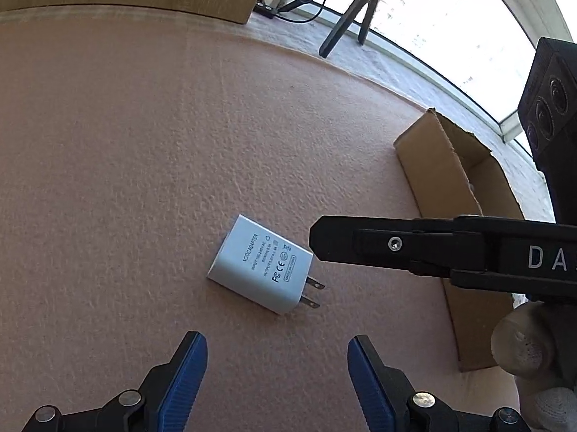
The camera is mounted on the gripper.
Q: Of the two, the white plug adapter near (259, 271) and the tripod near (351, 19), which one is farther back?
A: the tripod
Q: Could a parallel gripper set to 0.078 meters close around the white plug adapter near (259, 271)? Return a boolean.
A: true
